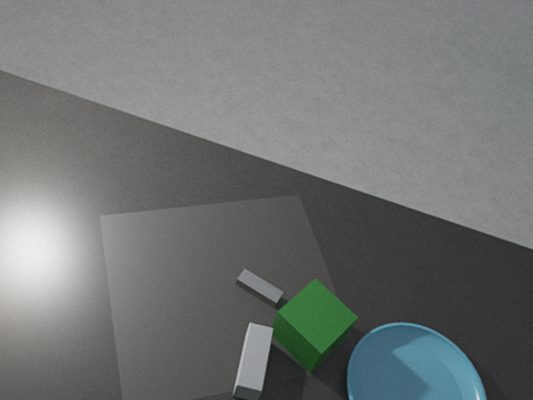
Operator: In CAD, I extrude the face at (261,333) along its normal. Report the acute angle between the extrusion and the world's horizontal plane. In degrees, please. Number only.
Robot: 90
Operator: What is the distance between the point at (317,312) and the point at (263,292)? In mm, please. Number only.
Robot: 92
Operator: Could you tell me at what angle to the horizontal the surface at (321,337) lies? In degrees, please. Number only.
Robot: 0
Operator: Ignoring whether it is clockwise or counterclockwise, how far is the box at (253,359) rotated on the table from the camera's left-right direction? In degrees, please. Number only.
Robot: 80
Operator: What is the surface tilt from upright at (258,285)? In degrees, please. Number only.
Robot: 89
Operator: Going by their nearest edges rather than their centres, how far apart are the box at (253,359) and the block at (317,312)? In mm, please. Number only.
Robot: 8
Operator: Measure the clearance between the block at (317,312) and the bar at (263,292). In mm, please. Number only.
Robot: 21
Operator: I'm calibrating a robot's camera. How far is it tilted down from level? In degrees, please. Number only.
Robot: 50
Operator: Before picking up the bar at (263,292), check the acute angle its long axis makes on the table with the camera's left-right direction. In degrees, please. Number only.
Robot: 30
